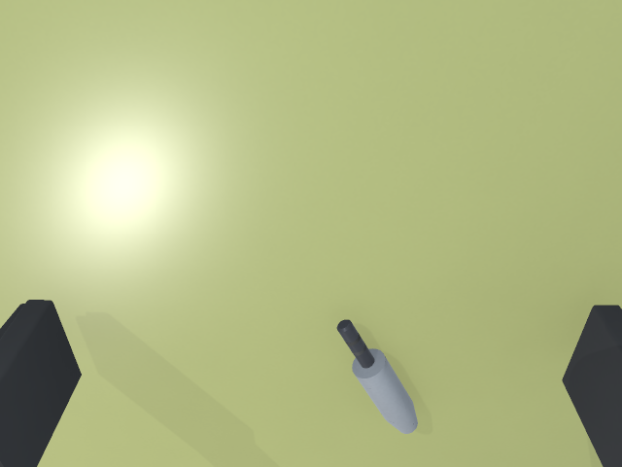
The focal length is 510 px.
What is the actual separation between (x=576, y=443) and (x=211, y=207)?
120 millimetres

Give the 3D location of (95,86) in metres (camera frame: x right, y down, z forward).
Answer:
(-0.036, -0.024, 0.084)

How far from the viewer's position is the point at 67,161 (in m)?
0.093

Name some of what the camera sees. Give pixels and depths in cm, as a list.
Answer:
- plug [379, 380]: 11.5 cm

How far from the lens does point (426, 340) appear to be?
118 millimetres

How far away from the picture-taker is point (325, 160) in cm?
9.2

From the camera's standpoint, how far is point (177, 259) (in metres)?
0.106

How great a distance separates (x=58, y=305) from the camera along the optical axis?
11.4 cm

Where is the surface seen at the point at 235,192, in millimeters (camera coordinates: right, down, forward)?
(-14, -8, 96)

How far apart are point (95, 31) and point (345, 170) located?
4.6 centimetres

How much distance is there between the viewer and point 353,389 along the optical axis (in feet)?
0.425

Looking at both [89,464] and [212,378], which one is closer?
[212,378]

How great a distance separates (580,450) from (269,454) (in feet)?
0.288

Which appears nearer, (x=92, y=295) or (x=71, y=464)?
(x=92, y=295)

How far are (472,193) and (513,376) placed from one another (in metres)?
0.056

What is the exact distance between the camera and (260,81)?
8.3 centimetres

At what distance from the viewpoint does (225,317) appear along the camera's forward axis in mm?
115

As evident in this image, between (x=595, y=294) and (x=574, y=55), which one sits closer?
(x=574, y=55)
